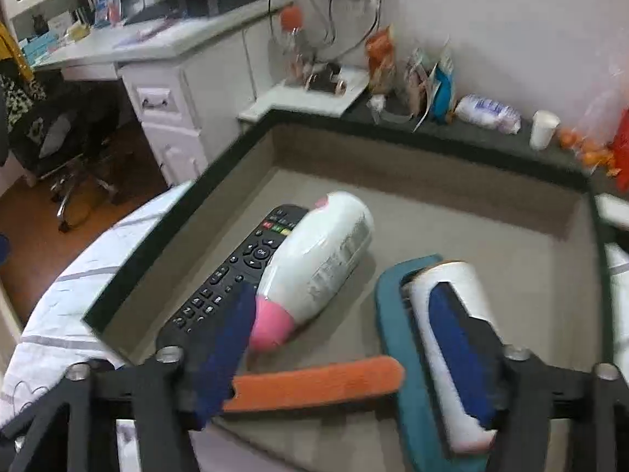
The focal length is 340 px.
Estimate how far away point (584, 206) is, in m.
0.207
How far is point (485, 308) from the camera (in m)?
0.162
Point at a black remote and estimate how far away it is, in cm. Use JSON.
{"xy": [244, 266], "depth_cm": 21.7}
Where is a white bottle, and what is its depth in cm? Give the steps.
Position in the image: (308, 269)
Edges: (275, 251), (333, 296)
Span in pixels = √((333 − 275)² + (296 − 251)²) = 73 px
Actual span ≈ 4.2 cm
Distance from the camera = focal length × actual span / span in pixels = 340 × 4.2 / 73 = 19.6 cm
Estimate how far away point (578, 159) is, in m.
0.783
